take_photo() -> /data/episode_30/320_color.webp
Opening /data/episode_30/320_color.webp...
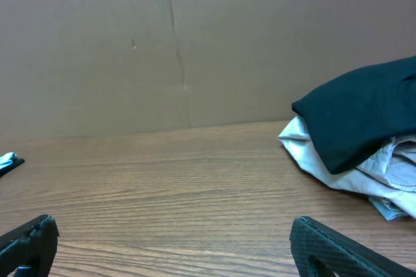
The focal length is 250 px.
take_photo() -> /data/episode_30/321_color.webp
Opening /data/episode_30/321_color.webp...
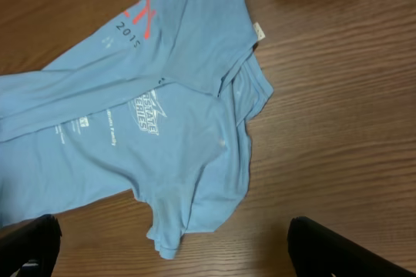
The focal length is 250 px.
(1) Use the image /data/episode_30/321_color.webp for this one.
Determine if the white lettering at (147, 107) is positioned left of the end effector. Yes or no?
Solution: yes
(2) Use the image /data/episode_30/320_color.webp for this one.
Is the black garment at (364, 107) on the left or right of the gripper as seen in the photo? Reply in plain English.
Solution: Measured against the claw, the black garment at (364, 107) lies right.
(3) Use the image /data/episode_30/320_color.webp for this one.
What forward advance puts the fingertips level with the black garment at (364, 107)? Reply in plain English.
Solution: For the fingertips to be even with the black garment at (364, 107), the arm must advance 21.0 centimetres.
